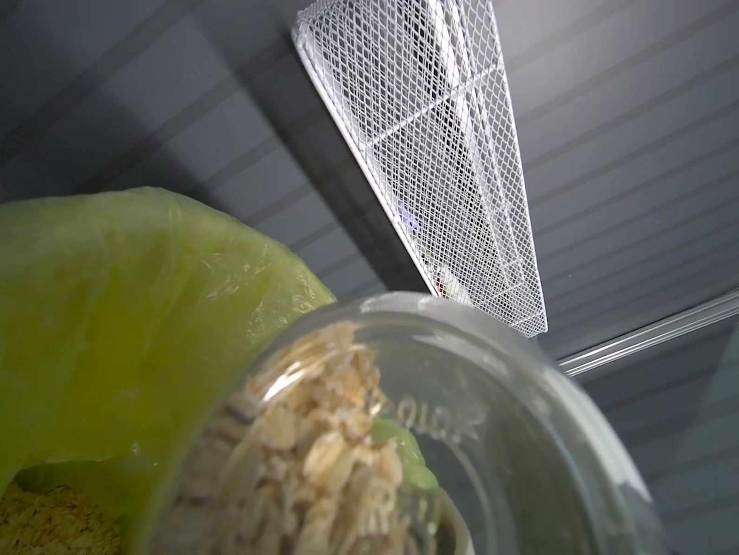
measured distance point (x=572, y=330) to point (x=504, y=44) (cm): 54.2
measured distance point (x=285, y=82) to point (x=590, y=292) (cm): 58.1
distance from camera to point (x=590, y=292) (cm): 54.4
measured depth of point (x=572, y=330) (cm): 61.7
point (x=504, y=44) depth (cm): 28.5
